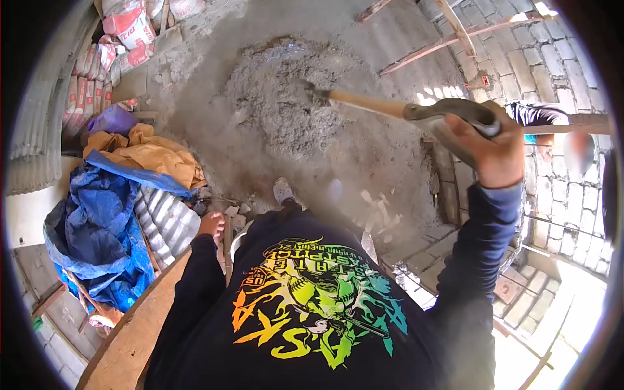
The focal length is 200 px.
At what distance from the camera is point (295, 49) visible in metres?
1.11

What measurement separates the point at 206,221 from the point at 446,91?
2169 mm

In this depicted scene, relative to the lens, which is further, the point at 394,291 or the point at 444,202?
the point at 444,202

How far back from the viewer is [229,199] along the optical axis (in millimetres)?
1332

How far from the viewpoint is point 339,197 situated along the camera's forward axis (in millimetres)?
1444

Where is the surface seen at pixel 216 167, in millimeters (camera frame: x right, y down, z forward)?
(-684, -227, 1288)

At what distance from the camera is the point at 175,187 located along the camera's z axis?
95.6 cm

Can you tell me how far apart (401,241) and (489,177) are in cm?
155.5

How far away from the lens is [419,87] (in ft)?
4.61

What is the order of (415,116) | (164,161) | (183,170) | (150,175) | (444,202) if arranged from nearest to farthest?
(415,116) < (150,175) < (164,161) < (183,170) < (444,202)

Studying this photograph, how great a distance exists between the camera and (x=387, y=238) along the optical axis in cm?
154.9

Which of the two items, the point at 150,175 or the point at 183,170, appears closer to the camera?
the point at 150,175

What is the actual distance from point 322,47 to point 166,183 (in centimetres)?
143.3

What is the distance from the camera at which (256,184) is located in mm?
1373

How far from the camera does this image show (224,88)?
114.5 centimetres

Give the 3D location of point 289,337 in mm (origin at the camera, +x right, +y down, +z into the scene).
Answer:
(-23, 134, 161)

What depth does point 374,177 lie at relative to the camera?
147.0 cm

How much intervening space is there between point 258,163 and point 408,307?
1.29 meters

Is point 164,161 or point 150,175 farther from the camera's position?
point 164,161

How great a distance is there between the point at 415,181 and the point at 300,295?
160.0 cm

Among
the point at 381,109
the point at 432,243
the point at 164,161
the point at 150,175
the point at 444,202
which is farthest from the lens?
the point at 444,202

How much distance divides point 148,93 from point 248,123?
100.4cm

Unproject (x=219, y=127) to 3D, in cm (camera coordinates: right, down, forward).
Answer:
(-67.0, -51.6, 125.3)
